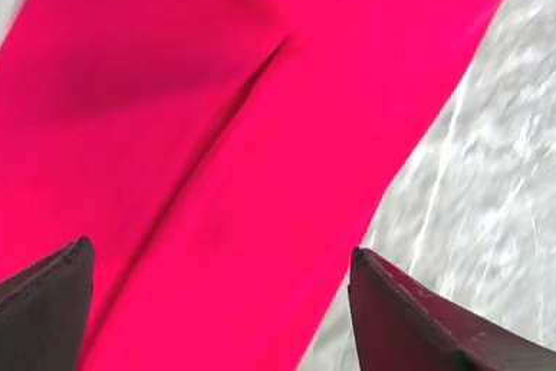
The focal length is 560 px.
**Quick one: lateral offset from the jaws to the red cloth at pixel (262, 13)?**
Probably 1.3 cm right.

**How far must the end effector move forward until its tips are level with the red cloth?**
14.1 cm or so.

